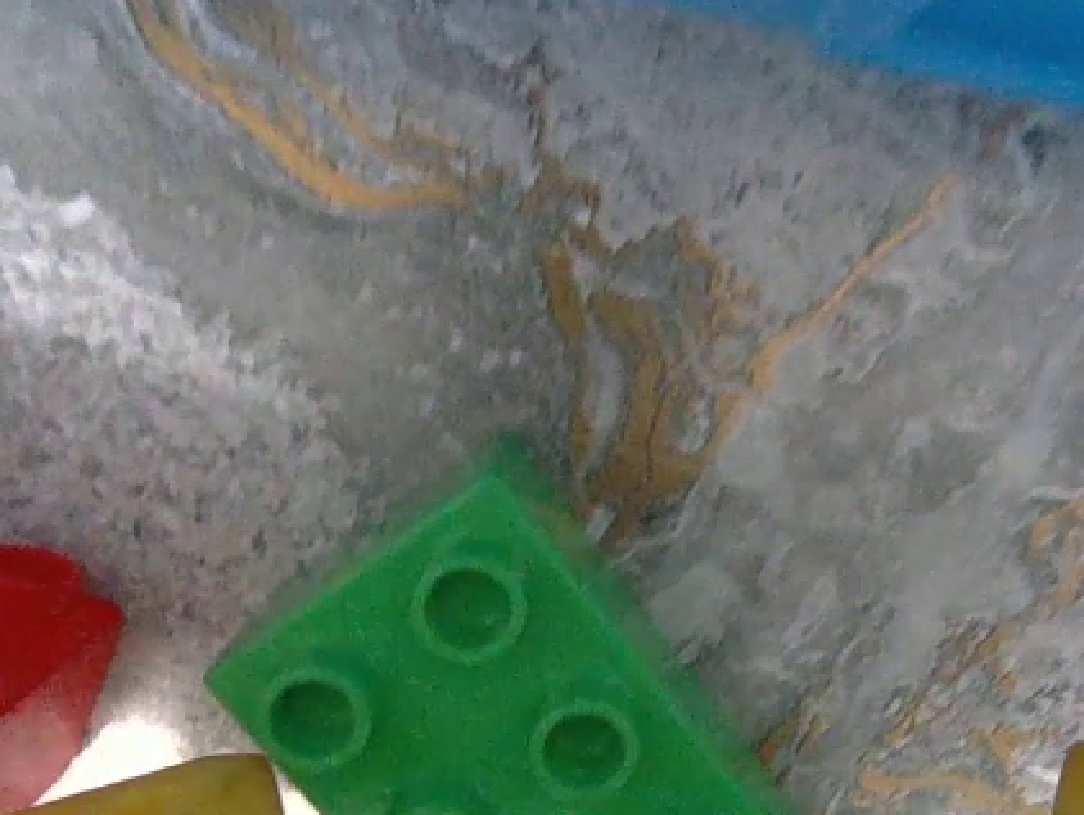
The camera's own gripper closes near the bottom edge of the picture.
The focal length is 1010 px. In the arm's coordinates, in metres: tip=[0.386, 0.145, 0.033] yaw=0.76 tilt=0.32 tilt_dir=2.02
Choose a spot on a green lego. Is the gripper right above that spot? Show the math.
Green lego: at (471, 700)
Going straight down, the gripper lands at: (672, 797)
Offset right in the picture ≈ -0.017 m
Offset up in the picture ≈ 0.012 m
Picture right, in the arm's axes = (cos(yaw), sin(yaw)) = (cos(0.76), sin(0.76)) = (0.725, 0.689)
Picture up, in the arm's axes = (-sin(yaw), cos(yaw)) = (-0.689, 0.725)
Move = offset right · picture right + offset up · picture up = -0.017 · (0.725, 0.689) + 0.012 · (-0.689, 0.725) = (-0.021, -0.003) m
New position = tip + move = (0.386, 0.145) + (-0.021, -0.003) = (0.365, 0.142) m
Length of the move = √((-0.021)² + (-0.003)²) = 0.021 m
Lined up (within 0.02 m)? 0.021 ≥ 0.02, so no
